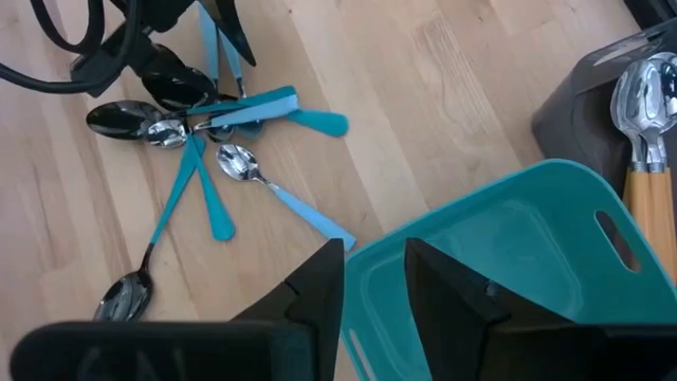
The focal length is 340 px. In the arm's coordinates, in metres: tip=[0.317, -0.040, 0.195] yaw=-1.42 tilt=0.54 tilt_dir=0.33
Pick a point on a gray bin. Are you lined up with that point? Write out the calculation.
Gray bin: at (592, 106)
Where the gripper would land: (376, 251)
Offset right in the picture: about 0.200 m
Offset up in the picture: about 0.131 m
Picture right, in the arm's axes = (cos(yaw), sin(yaw)) = (cos(-1.42), sin(-1.42)) = (0.150, -0.989)
Picture up, in the arm's axes = (-sin(yaw), cos(yaw)) = (0.989, 0.150)
Move = offset right * picture right + offset up * picture up = 0.200 * (0.150, -0.989) + 0.131 * (0.989, 0.150) = (0.160, -0.178) m
Target = tip + move = (0.317, -0.040) + (0.160, -0.178) = (0.477, -0.218) m
Length of the move = sqrt(0.160^2 + (-0.178)^2) = 0.239 m
Lined up (within 0.02 m)? 0.239 >= 0.02, so no
